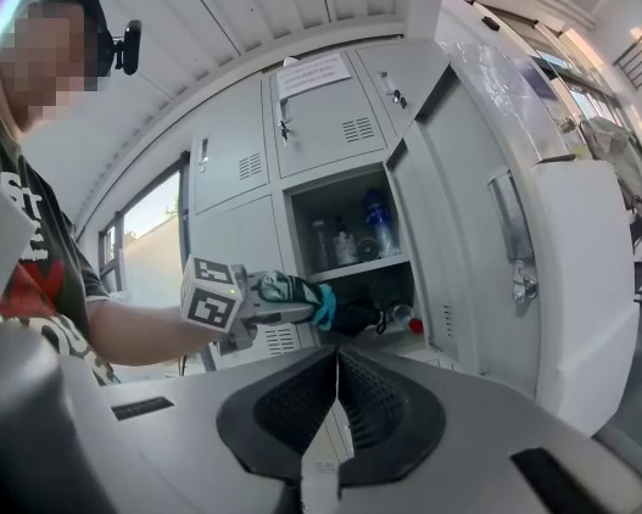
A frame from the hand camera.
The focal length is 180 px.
How far from the camera would you say the locker seen at (321,204) is? (in m) Leave out the unit.
Answer:
0.548
I'm trying to tell which is farther from the camera, the surface at (470,233) or the surface at (506,244).
Answer:
surface at (470,233)
How long would a straight line from the surface at (308,112) to the surface at (222,172) be? (in m) Leave out the unit.
Answer:
0.291
